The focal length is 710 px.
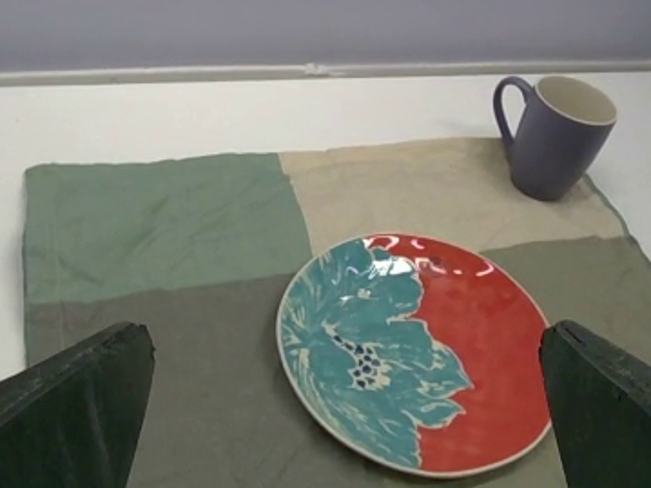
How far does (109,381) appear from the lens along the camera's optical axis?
0.423 feet

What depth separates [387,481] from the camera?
0.45 m

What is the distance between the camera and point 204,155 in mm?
648

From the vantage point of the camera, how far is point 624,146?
30.81 inches

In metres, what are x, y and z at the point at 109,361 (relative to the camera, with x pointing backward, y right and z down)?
(-0.129, -0.038, 0.021)

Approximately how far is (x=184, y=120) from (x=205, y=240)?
0.16 meters

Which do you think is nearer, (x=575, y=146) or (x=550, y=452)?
(x=550, y=452)

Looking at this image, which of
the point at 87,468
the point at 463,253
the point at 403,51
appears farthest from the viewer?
the point at 403,51

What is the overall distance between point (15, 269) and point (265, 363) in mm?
196

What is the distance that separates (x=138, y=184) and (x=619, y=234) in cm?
44.1

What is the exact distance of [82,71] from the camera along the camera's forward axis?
0.71 metres

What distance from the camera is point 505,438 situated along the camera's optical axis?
475mm

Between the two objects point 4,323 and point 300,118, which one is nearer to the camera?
point 4,323

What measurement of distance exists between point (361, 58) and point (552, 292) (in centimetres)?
36.8

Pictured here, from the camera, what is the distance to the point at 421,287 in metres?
0.57

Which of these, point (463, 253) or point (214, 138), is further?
point (214, 138)

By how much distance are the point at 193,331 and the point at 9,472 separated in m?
0.42

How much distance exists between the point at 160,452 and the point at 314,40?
0.49 meters

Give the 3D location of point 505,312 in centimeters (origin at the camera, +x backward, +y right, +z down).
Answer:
(-55.7, 14.4, 5.5)

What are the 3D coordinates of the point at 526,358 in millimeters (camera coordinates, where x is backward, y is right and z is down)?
(-530, 154, 87)

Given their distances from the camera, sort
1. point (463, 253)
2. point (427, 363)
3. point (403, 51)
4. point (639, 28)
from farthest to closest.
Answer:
point (639, 28)
point (403, 51)
point (463, 253)
point (427, 363)

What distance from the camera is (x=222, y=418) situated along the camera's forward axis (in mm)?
462

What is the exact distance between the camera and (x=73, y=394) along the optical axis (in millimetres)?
114
